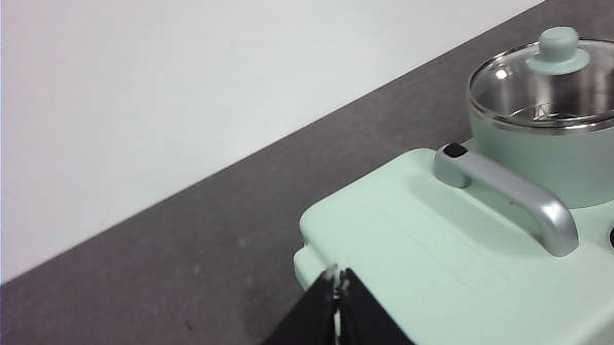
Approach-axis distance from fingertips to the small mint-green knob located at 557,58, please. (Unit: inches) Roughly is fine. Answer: 12 in
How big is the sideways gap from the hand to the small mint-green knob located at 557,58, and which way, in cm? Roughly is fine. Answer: right: 19 cm
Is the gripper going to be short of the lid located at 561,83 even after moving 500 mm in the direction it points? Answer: no
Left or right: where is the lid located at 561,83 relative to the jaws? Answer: right
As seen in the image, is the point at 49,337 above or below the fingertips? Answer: below
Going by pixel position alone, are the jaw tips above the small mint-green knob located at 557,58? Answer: no
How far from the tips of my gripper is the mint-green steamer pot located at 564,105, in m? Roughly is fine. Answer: 0.41 m
